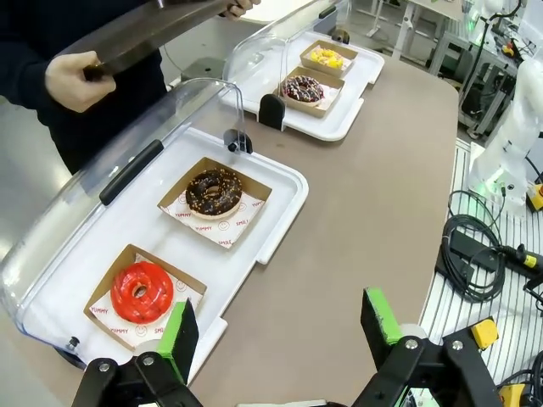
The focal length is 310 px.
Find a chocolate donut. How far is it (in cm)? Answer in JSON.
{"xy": [214, 192], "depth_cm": 49.2}
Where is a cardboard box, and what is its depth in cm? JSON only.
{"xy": [349, 54], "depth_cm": 81.0}
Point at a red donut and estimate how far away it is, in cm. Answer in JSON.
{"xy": [142, 288], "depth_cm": 39.8}
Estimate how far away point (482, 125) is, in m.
1.86
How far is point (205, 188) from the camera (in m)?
0.49
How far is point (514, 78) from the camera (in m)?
1.44
